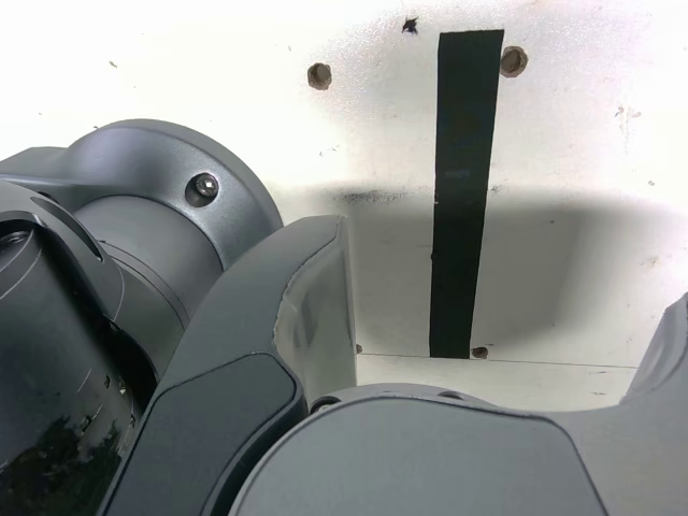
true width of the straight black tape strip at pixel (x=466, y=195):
2 cm
